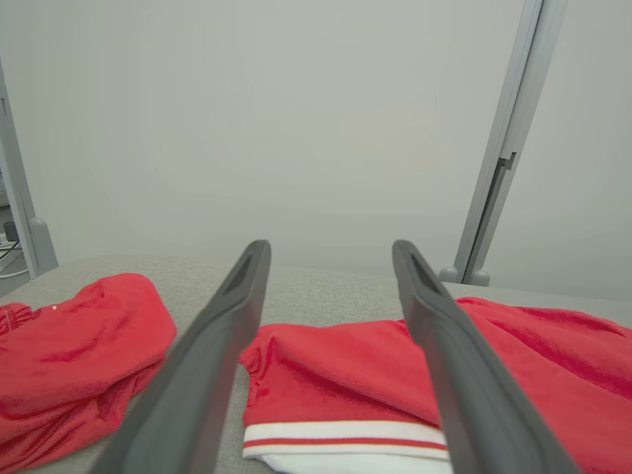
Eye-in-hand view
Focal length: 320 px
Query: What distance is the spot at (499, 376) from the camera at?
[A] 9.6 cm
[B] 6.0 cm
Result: [B] 6.0 cm
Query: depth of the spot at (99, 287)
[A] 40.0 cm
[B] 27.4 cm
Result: [B] 27.4 cm
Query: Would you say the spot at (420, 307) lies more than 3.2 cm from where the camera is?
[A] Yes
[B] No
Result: [A] Yes
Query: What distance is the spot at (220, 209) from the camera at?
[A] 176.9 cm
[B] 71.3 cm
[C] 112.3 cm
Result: [B] 71.3 cm
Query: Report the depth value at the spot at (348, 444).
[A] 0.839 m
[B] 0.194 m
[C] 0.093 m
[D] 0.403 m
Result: [B] 0.194 m
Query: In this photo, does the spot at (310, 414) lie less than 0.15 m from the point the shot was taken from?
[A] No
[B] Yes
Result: [A] No
